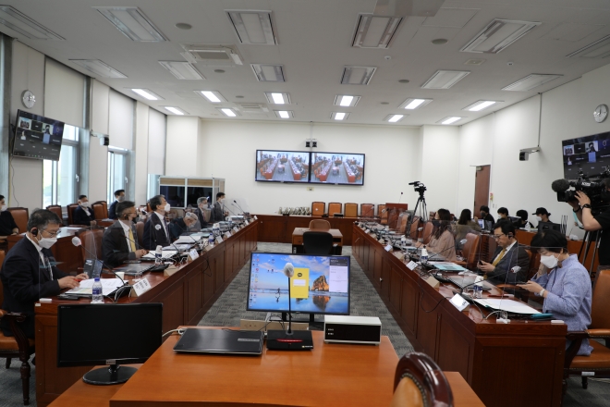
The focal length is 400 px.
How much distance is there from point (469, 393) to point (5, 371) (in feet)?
10.5

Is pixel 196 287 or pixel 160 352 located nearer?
pixel 160 352

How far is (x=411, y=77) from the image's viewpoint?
6625 millimetres

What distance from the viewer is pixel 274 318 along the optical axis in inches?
91.4

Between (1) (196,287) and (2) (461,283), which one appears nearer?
(2) (461,283)

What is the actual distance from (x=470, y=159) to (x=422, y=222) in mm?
6321

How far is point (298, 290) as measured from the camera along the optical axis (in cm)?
213

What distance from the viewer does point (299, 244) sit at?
6469mm

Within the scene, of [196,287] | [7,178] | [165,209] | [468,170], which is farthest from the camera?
[468,170]

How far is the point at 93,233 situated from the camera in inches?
122

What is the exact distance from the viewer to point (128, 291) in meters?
2.57

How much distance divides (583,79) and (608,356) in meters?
5.30

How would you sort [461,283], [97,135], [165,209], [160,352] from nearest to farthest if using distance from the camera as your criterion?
1. [160,352]
2. [461,283]
3. [165,209]
4. [97,135]

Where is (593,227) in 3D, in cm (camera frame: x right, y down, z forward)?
(246, 20, 341)

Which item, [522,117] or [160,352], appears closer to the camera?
[160,352]

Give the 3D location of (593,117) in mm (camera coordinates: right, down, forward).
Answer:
(4259, -1274, 5898)

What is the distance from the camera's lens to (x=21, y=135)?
5891 mm

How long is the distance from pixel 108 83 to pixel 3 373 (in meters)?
6.61

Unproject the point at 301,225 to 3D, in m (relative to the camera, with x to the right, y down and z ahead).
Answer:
(-0.08, 0.55, 10.22)

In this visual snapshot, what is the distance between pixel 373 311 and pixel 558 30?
12.7ft

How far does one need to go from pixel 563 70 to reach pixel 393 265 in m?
4.24

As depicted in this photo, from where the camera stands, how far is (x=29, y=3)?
438 centimetres

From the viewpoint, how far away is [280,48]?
5484mm
